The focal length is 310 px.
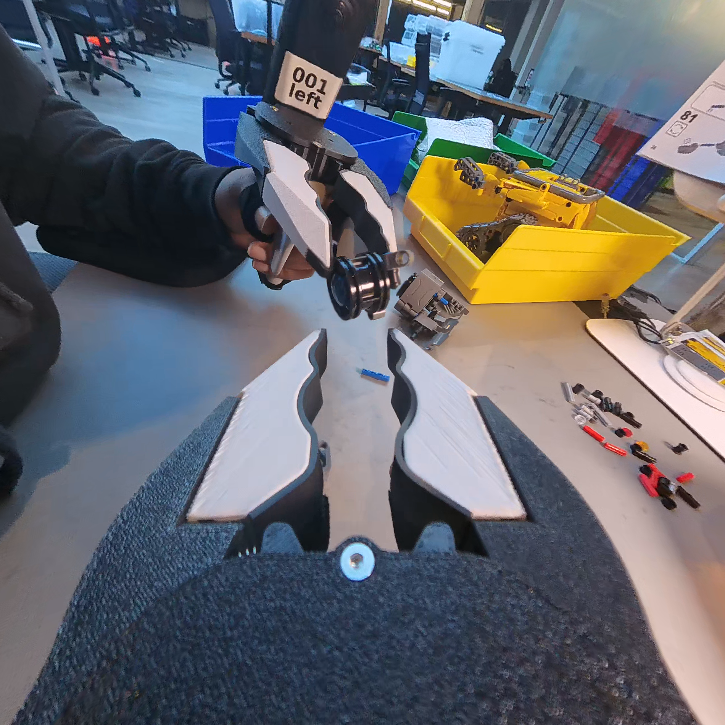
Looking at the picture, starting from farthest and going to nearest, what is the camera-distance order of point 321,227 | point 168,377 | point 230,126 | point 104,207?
1. point 230,126
2. point 104,207
3. point 168,377
4. point 321,227

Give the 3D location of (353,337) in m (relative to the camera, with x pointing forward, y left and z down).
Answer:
(0.291, 0.009, -0.024)

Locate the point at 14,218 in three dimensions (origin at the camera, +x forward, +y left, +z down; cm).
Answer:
(26.5, 30.1, -12.5)

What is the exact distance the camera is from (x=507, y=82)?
4717mm

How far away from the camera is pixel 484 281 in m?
0.340

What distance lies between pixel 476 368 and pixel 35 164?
1.352 ft

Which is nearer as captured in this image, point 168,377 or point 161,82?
point 168,377

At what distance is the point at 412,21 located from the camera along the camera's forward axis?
381.2 centimetres

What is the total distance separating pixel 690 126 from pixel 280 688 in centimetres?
51.3

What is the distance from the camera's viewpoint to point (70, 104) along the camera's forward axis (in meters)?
0.266

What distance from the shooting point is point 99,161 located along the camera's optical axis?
255mm

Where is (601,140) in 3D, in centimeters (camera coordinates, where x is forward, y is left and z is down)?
(404.5, -313.8, -291.7)

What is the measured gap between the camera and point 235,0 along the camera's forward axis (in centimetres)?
192.1

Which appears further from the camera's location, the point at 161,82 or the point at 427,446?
the point at 161,82

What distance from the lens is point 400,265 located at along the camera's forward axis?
14.2 centimetres

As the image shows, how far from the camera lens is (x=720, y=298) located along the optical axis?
1823 mm

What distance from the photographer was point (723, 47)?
2.911 m

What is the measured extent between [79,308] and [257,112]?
0.679 feet

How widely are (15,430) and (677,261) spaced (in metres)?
4.547

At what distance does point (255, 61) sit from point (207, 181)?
3.348 metres

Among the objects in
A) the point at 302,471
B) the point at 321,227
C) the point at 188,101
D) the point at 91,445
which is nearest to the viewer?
the point at 302,471

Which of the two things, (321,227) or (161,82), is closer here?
(321,227)

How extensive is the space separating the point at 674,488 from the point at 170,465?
334 mm
